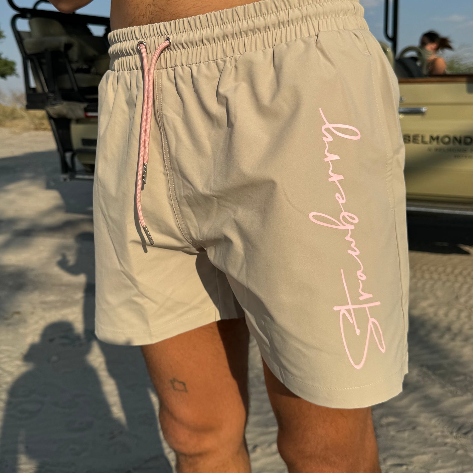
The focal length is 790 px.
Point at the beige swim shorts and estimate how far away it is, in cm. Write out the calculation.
Position in the image: (257, 192)
Edges: (207, 16), (320, 403)
Size in pixels = √((320 - 207)² + (403 - 16)²) = 403 px
Real size ≈ 50.5 cm
Depth = focal length · real size / size in pixels = 790 · 50.5 / 403 = 99.0 cm
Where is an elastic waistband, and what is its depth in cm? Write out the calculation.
Position in the image: (238, 28)
Edges: (109, 51), (361, 6)
Size in pixels = √((361 - 109)² + (51 - 6)²) = 256 px
Real size ≈ 32.6 cm
Depth = focal length · real size / size in pixels = 790 · 32.6 / 256 = 100.6 cm
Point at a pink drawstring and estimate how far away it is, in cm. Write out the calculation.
Position in the image: (145, 126)
Edges: (144, 43), (150, 244)
Size in pixels = √((150 - 144)² + (244 - 43)²) = 201 px
Real size ≈ 27.0 cm
Depth = focal length · real size / size in pixels = 790 · 27.0 / 201 = 106.1 cm
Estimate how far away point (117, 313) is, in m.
1.116
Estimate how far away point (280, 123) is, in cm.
96.9
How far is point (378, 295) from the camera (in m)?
0.969
